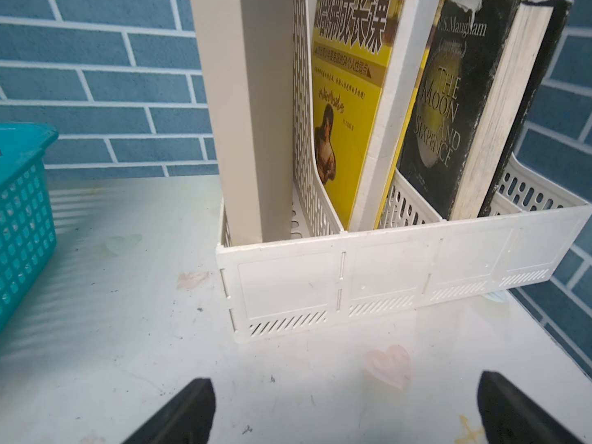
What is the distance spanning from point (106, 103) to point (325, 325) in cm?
42.8

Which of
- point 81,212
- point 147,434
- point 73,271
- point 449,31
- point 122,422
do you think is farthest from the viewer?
point 81,212

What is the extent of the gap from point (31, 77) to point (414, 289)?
537 millimetres

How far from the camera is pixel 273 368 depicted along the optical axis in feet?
0.701

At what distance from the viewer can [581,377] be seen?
0.622 feet

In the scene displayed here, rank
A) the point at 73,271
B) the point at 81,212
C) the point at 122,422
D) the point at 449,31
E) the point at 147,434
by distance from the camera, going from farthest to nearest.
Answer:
the point at 81,212, the point at 73,271, the point at 449,31, the point at 122,422, the point at 147,434

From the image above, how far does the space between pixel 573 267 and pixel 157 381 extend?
382 millimetres

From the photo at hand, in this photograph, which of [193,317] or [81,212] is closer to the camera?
[193,317]

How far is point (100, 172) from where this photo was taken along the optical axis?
490 millimetres

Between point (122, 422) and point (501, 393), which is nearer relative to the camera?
point (501, 393)

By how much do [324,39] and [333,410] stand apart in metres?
0.319

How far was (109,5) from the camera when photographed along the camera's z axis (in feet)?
1.243

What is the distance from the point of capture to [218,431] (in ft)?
0.599

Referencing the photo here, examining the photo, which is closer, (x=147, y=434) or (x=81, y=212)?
(x=147, y=434)

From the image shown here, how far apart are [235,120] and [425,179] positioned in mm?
198

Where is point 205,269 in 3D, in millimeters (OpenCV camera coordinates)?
(-88, 45, 295)

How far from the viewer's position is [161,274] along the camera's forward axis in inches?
11.43

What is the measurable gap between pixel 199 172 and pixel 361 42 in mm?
352

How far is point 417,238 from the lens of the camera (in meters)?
0.186

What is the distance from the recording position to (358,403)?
0.190 m

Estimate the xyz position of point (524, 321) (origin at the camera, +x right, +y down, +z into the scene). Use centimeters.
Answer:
(21.8, 8.9, 23.1)

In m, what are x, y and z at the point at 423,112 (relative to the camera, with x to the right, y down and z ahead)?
(0.130, -0.104, 0.264)

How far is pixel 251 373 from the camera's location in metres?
0.211
